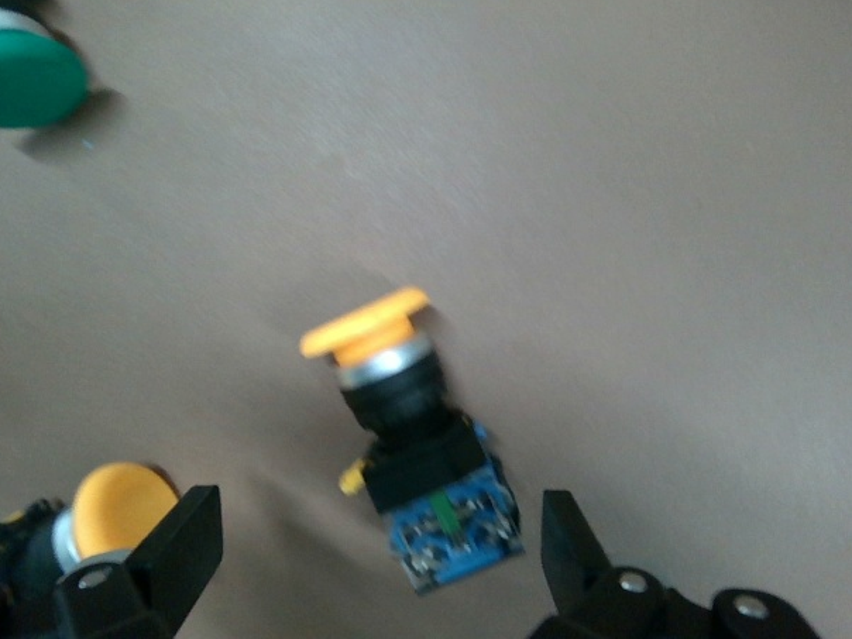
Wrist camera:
<question>How far should the hand move laterally to line up with the yellow-capped push-button switch at (x=377, y=327)? Give it in m.</question>
<answer>left: 0.001</answer>
<question>wrist cam says up or down from the gripper axis for the yellow-capped push-button switch at (x=377, y=327)?</question>
<answer>up</answer>
<question>distance camera the yellow-capped push-button switch at (x=377, y=327)
Give it in m. Digits only.</question>
<answer>0.141</answer>
